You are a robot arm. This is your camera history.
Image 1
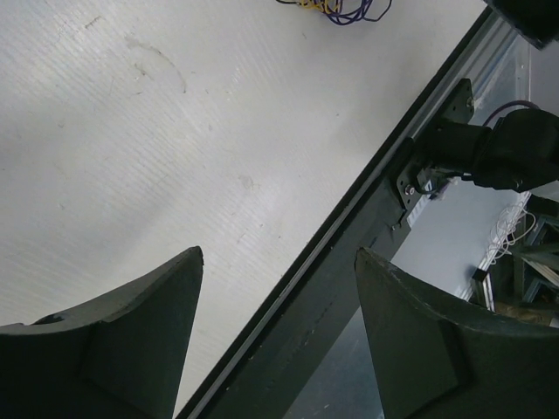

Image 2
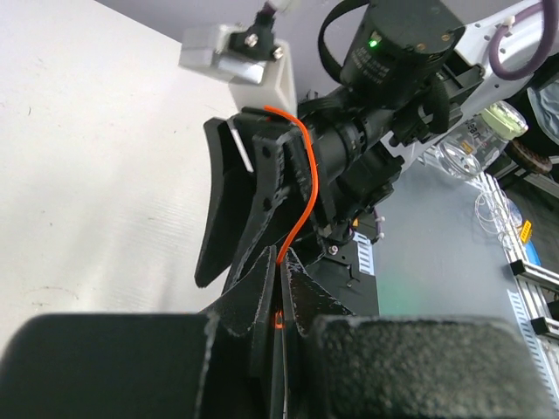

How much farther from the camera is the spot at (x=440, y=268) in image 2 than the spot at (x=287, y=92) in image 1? 326 mm
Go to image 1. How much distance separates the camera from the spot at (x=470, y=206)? Roughly 646 mm
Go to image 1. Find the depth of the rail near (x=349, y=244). Roughly 421 mm
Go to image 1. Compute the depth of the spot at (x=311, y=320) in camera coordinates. Roughly 419 mm
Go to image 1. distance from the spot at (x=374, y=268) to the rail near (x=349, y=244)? Roughly 305 mm
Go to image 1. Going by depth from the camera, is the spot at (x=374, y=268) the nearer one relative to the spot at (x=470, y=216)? Yep
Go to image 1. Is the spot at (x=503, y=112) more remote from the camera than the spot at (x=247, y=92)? Yep
